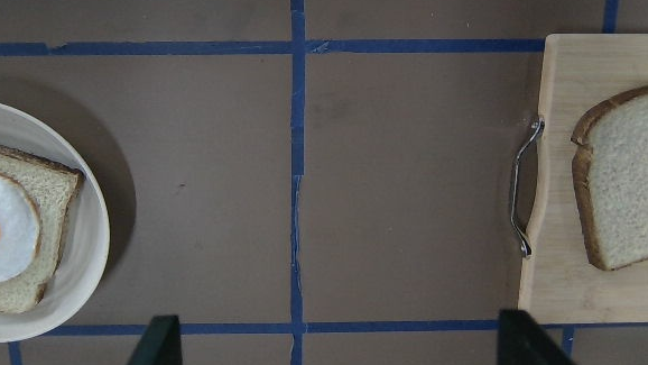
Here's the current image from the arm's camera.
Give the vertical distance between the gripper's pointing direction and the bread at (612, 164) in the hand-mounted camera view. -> Shift 1.5 cm up to line up.
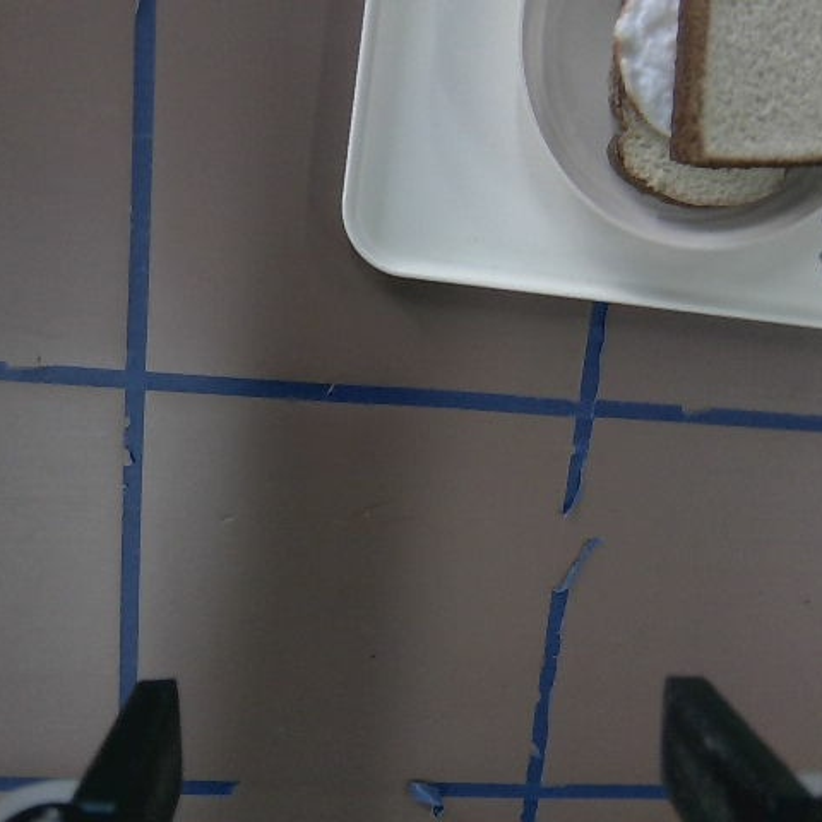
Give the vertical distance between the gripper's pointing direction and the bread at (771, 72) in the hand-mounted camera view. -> Shift 19.0 cm up to line up.
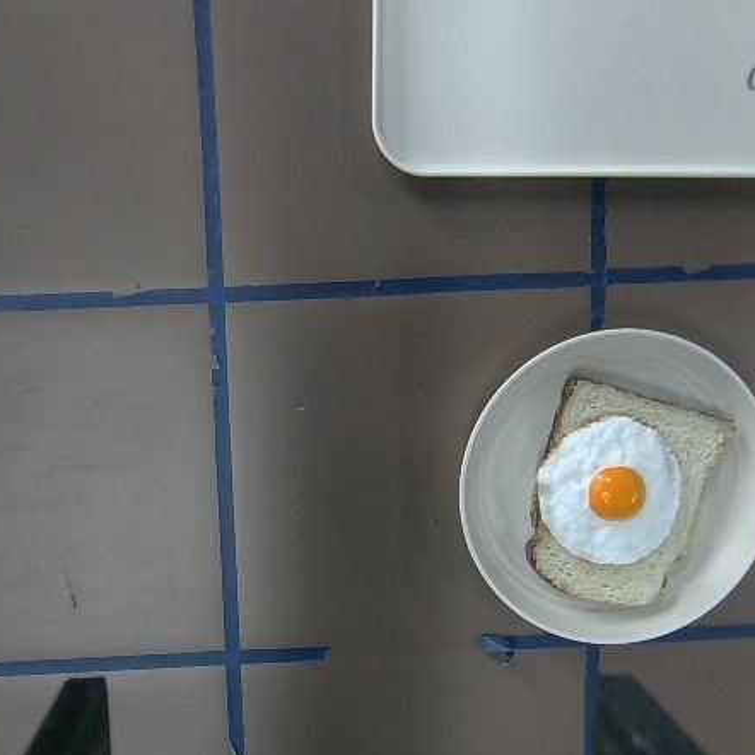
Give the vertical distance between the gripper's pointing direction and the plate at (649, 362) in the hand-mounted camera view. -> Shift 5.3 cm up to line up.
